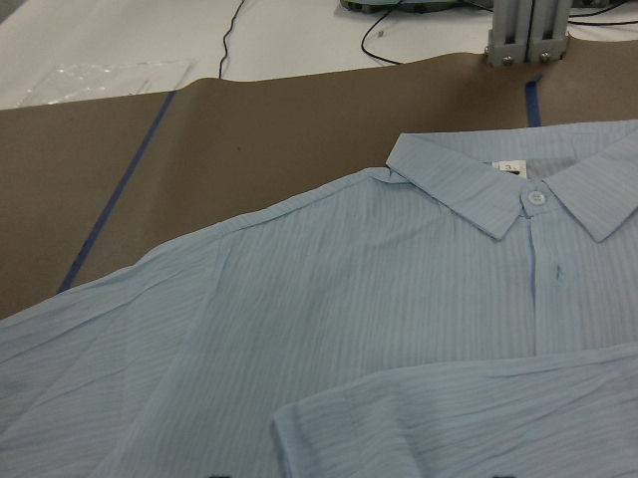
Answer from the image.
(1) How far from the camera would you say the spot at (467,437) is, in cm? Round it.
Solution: 26 centimeters
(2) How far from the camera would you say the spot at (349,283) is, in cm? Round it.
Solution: 34 centimeters
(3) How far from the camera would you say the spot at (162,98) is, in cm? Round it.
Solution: 57 centimeters
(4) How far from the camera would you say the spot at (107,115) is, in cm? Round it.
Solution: 58 centimeters
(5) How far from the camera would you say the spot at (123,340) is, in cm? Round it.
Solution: 36 centimeters
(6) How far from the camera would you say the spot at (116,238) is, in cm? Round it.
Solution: 43 centimeters
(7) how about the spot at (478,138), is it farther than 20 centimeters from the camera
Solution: yes
